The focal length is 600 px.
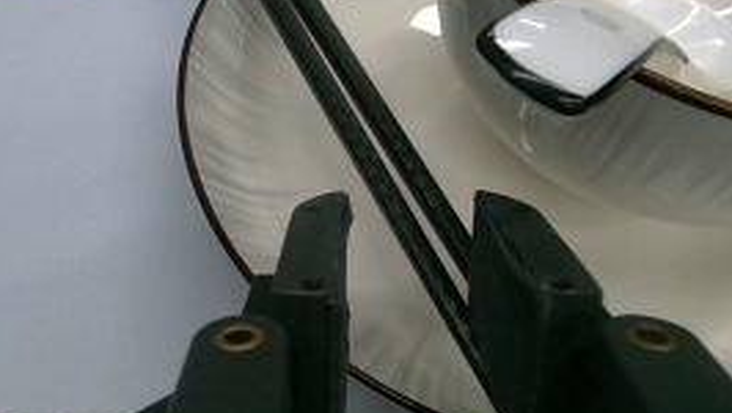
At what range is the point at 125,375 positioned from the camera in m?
0.133

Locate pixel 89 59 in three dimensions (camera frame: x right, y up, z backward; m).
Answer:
(-0.085, 0.045, -0.180)

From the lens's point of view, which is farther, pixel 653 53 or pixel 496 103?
pixel 496 103

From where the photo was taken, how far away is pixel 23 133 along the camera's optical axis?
16.4 centimetres

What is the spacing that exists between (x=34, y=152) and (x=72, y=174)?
0.55 inches

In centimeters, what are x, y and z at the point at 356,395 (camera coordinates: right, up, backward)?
(-0.2, -4.3, -13.5)

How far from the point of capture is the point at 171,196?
0.158m

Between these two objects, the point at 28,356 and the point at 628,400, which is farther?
the point at 28,356

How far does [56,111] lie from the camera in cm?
16.9

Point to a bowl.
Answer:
[730, 86]

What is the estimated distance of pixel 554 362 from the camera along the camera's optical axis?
7.3cm

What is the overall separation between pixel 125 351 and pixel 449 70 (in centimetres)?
11.7

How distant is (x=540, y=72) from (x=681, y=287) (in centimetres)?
10.0

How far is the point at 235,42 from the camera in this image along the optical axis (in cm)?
15.7

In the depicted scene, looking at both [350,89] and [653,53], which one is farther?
[350,89]

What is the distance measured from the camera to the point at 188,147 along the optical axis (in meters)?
0.127

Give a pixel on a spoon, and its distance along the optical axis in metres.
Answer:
(576,50), 0.077 metres

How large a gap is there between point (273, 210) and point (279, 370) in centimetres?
8.2

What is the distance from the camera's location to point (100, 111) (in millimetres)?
170
